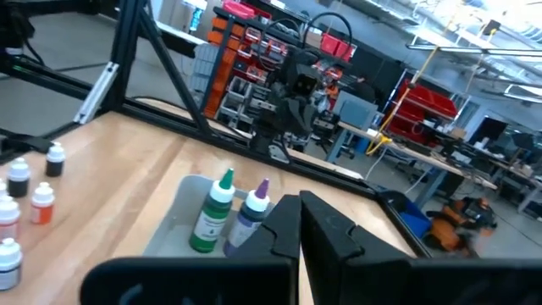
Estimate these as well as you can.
**Question:** If I drew a straight line from the tray at pixel x=168, y=245 to the green bottle at pixel x=217, y=203, how long would it be?
**Answer:** 8.6 cm.

**Question:** Would the green bottle at pixel x=217, y=203 make it through a 6 cm-wide passage?
**Answer:** Yes.

